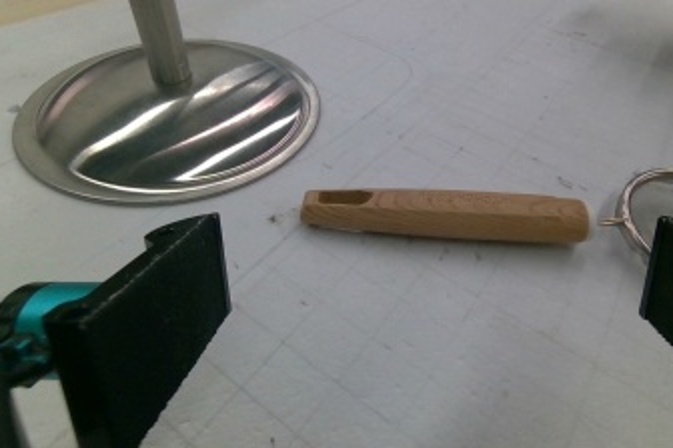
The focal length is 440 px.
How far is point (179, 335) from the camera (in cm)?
7.6
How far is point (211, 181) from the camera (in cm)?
19.6
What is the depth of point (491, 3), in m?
0.389
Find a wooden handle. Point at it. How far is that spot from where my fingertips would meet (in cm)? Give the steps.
Where the fingertips would meet: pixel (430, 232), depth ≈ 11.2 cm
Wooden handle: pixel (439, 213), depth ≈ 17.7 cm
Ahead = object depth − fingertip depth = 17.7 − 11.2 = 6.5 cm
Right of the fingertips ≈ 1.0 cm
Down from the fingertips ≈ -0.4 cm
Straight-line distance = √(ahead² + right² + down²) = √(6.5² + 1.0² + (-0.4)²) = 6.6 cm
